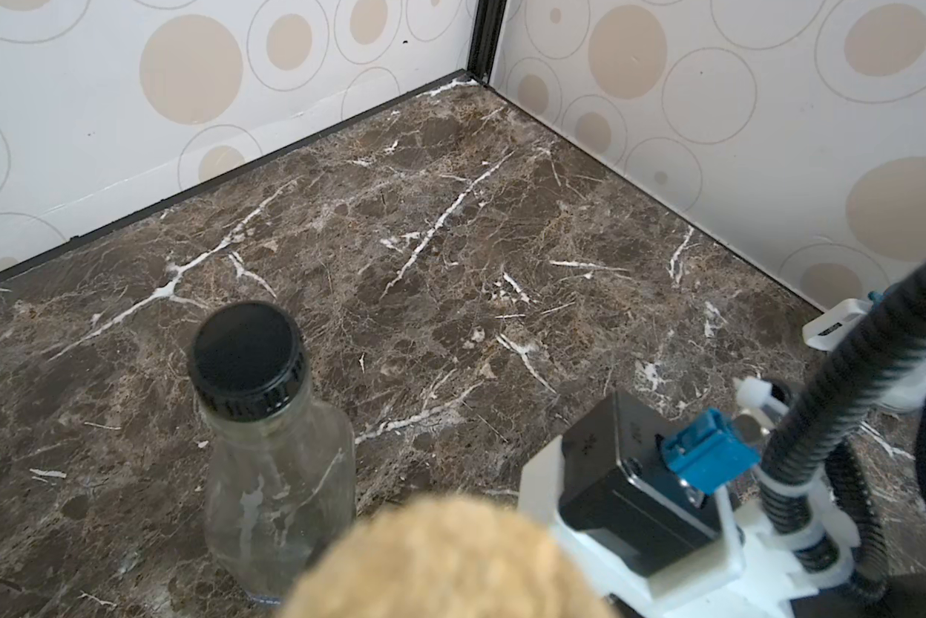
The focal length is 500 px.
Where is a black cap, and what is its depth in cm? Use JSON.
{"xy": [248, 368], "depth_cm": 12.3}
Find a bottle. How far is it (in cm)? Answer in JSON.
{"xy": [283, 455], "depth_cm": 14.9}
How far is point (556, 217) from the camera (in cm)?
56.8
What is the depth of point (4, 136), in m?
0.424
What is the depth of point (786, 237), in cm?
58.6
